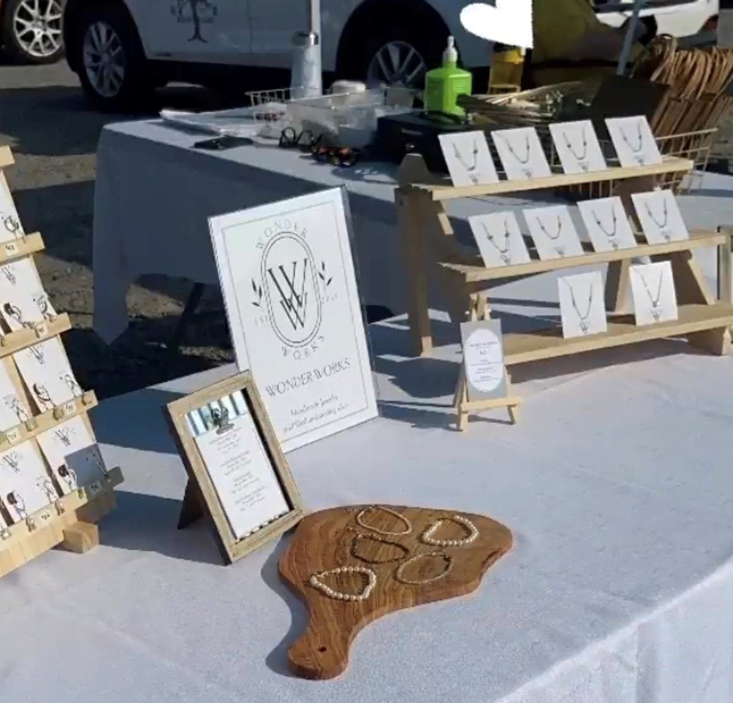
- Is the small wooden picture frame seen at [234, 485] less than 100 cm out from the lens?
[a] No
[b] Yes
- a
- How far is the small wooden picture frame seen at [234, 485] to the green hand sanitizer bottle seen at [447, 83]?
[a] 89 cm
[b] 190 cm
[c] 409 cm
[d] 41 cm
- b
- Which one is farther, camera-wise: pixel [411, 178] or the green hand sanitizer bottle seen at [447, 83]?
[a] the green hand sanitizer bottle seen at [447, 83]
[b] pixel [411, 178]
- a
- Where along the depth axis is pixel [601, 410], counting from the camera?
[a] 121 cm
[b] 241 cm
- b
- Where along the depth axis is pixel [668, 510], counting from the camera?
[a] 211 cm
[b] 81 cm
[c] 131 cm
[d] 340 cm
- a
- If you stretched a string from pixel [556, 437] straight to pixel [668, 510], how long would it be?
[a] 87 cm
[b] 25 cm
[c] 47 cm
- b
